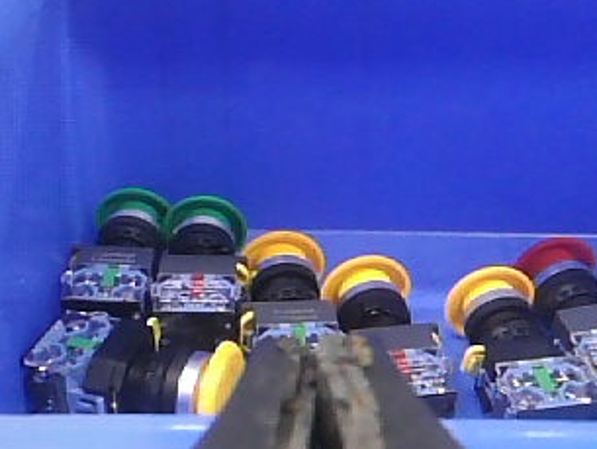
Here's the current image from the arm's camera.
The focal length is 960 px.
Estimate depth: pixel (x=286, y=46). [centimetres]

approx. 42.7 centimetres

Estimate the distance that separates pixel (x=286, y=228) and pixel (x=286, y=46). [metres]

approx. 0.095 metres

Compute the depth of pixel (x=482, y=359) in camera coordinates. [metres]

approx. 0.366 metres

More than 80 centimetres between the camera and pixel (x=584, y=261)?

nope

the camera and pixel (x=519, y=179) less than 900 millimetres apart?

yep

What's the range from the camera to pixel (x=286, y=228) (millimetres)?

approx. 476 millimetres

